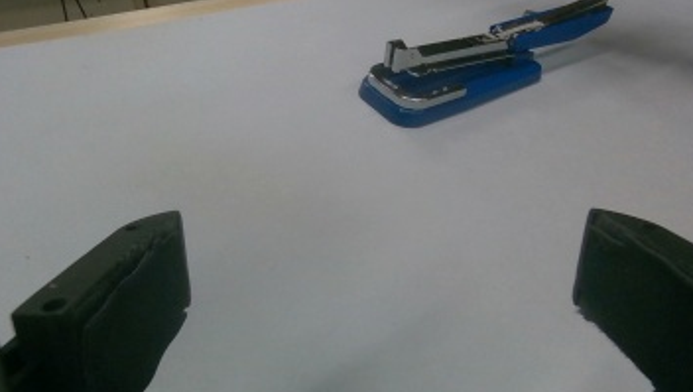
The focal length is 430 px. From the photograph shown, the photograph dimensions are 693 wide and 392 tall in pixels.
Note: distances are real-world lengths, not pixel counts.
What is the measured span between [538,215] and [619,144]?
0.096 meters

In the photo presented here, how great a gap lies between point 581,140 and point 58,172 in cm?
29.6

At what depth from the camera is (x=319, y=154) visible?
23.9 cm

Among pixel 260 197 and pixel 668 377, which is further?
pixel 260 197

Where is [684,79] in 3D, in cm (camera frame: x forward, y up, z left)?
(33.0, 8.9, -25.7)

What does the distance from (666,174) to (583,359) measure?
146mm

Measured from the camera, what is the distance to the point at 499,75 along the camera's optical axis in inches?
11.67

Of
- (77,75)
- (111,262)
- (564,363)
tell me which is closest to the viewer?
(111,262)

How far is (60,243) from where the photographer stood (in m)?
0.182

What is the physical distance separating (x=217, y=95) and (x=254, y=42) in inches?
3.34

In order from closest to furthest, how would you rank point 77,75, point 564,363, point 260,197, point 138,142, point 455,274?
point 564,363 < point 455,274 < point 260,197 < point 138,142 < point 77,75

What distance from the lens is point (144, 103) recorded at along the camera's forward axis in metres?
0.267

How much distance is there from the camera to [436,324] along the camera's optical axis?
165 mm

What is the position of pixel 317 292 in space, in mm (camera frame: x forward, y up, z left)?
(173, -39, 12)

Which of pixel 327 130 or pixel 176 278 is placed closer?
pixel 176 278

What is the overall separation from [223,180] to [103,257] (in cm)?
15.0

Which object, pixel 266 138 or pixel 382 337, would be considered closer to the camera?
pixel 382 337

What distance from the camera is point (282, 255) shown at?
18.6cm

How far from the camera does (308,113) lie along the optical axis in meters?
0.268

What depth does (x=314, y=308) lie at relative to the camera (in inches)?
6.57

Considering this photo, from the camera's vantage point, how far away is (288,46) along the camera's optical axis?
13.30 inches

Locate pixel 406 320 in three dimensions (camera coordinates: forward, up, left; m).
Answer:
(0.166, -0.048, -0.023)
